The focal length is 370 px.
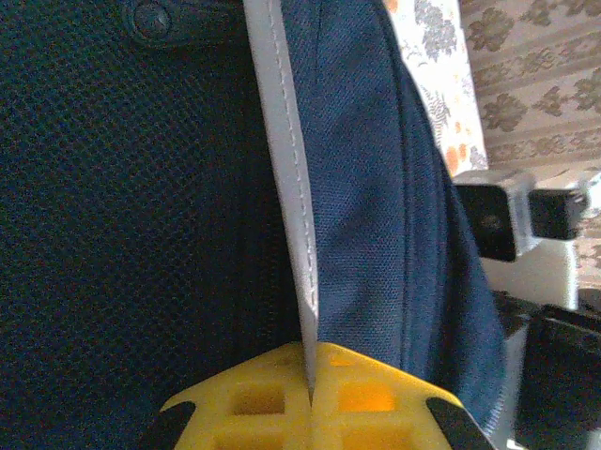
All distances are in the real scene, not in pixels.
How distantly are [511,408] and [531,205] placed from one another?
0.094 meters

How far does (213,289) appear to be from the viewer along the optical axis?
3.62 inches

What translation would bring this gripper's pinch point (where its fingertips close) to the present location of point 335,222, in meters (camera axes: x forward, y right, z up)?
(0.002, 0.007, 0.035)

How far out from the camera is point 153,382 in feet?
0.281

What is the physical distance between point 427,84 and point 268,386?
1.675 feet

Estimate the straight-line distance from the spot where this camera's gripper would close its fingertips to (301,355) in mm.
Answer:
14

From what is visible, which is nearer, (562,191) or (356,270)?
(356,270)

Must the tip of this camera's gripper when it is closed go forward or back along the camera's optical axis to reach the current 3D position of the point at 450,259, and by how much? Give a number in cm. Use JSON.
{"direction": "forward", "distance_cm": 4.2}

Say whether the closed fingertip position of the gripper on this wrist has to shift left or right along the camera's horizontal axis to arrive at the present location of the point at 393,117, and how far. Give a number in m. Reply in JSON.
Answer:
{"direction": "right", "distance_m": 0.026}

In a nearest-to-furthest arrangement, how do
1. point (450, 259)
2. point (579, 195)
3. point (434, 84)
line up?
point (450, 259) → point (579, 195) → point (434, 84)

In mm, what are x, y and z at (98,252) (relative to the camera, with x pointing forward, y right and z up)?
(82, -46, -6)

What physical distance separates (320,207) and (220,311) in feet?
0.120

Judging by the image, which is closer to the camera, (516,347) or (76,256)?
(76,256)

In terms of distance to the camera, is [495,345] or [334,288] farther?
[495,345]

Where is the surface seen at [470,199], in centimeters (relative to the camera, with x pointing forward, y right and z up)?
(18.1, 8.3, 1.3)

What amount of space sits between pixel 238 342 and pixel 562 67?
69.5cm

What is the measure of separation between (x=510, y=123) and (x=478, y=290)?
0.630 m

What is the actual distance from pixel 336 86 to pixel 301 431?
0.086 m

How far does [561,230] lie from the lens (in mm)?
163

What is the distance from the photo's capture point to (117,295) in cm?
8.3

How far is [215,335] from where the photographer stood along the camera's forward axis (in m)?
0.091

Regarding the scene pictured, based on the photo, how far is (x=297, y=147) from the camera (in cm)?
7.2

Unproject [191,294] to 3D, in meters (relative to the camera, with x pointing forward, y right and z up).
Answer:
(0.090, -0.028, -0.017)

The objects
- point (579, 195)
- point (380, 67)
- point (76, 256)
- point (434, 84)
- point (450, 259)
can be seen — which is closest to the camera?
point (76, 256)

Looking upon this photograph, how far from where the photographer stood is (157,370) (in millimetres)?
86

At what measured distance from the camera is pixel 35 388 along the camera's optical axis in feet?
0.248

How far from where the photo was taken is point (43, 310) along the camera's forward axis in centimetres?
7.7
